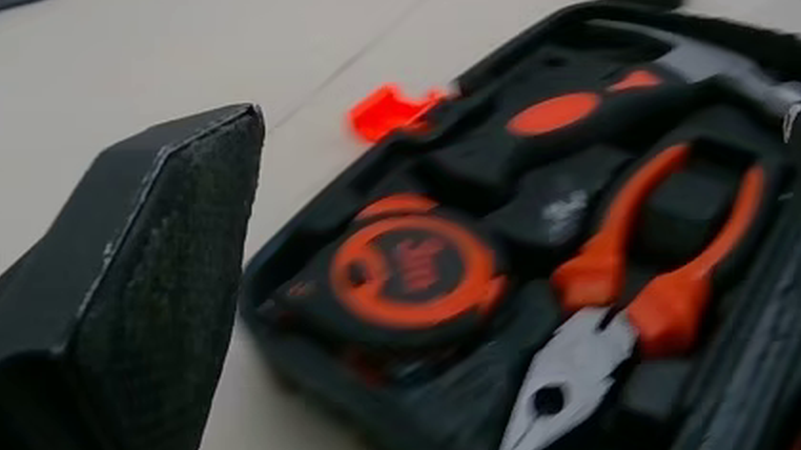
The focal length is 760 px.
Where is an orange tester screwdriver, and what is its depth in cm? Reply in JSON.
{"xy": [571, 378], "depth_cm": 20.0}
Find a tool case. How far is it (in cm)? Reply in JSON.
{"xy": [758, 418], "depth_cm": 18.2}
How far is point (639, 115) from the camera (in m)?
0.295
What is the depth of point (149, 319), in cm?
6.5
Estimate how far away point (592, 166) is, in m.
0.277
